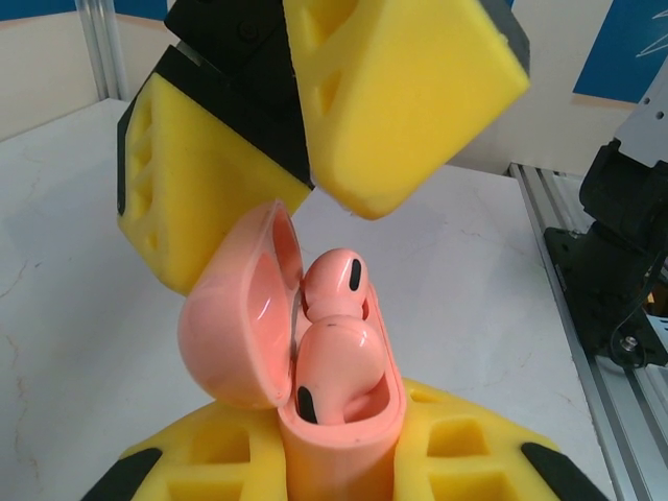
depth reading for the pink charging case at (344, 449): 62 millimetres
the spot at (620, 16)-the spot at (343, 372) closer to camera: the spot at (343, 372)
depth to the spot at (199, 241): 102 millimetres
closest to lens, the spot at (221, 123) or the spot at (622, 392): the spot at (221, 123)
